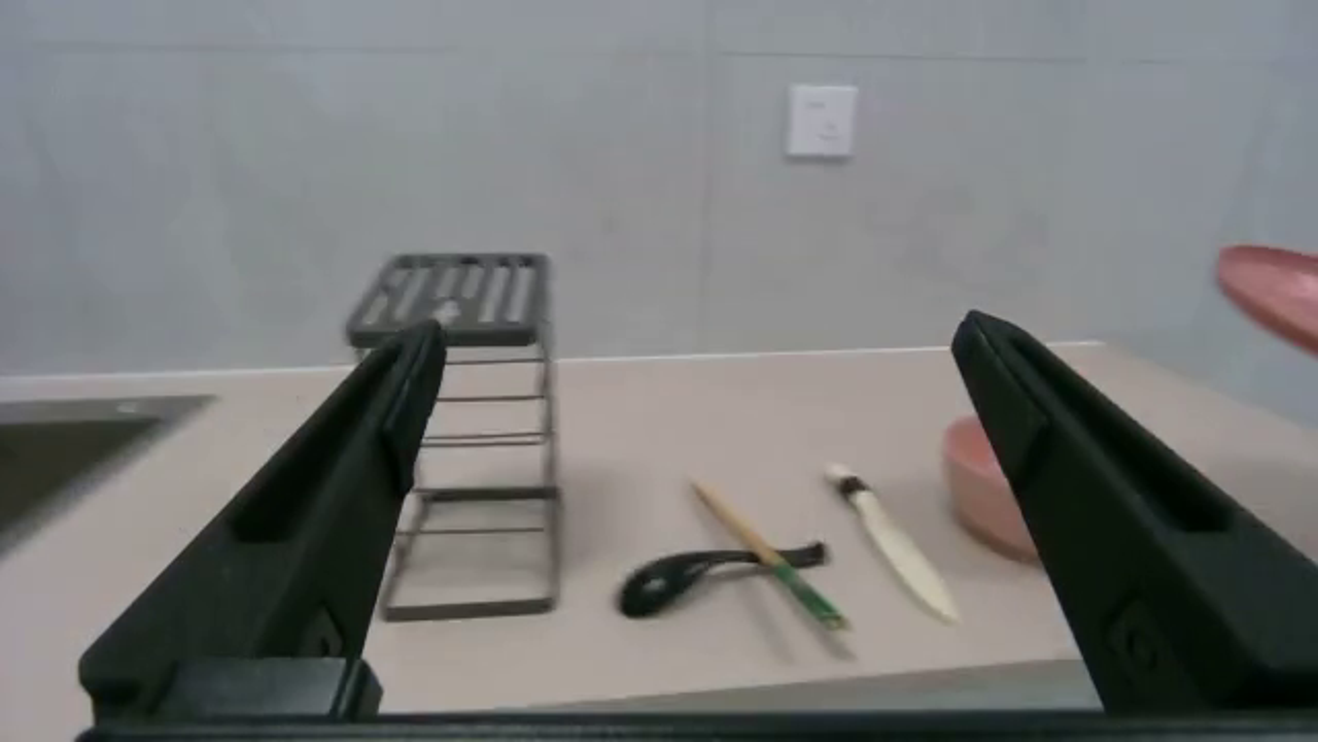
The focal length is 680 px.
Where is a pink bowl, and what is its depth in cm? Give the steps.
Position in the image: (985, 508)
Opposite edges: (951, 427), (1005, 554)
Span in the image = sqrt((1005 - 951)^2 + (554 - 427)^2) = 138 px
Actual span ≈ 11.0 cm
Depth = focal length * actual span / span in the image = 680 * 11.0 / 138 = 54.2 cm
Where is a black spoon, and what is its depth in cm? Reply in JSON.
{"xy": [666, 578], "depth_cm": 45.4}
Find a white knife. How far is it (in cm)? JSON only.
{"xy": [898, 549], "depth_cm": 51.0}
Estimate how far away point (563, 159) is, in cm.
84.9
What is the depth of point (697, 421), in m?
0.76
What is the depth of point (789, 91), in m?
0.86
